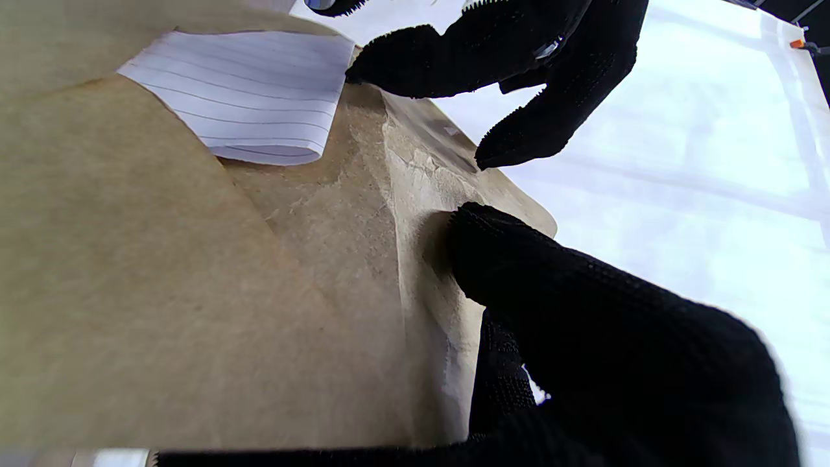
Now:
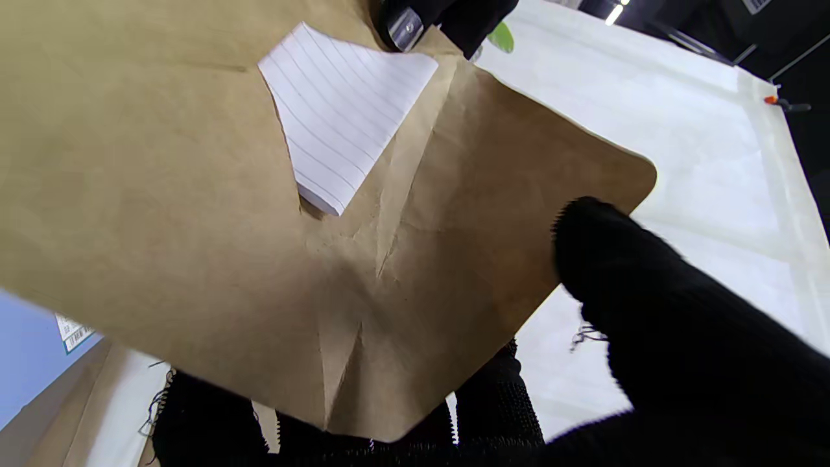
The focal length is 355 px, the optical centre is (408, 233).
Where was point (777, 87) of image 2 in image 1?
[804, 29]
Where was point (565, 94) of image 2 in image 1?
hidden
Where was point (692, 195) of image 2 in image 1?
[712, 154]
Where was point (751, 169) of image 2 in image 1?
[777, 122]
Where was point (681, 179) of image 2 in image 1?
[700, 138]
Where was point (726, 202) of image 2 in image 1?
[750, 159]
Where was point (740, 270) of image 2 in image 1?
[767, 232]
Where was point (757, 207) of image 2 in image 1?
[783, 162]
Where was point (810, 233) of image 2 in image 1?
out of view
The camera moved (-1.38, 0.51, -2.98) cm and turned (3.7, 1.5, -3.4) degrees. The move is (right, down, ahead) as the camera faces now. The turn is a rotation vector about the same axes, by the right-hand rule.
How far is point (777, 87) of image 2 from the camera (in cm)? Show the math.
In image 1: (804, 29)
Lens distortion: too large to triangulate
Estimated depth ≈ 94.2 cm
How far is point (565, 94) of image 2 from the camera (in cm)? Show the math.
In image 1: hidden, so can't triangulate
Estimated depth ≈ 76.8 cm
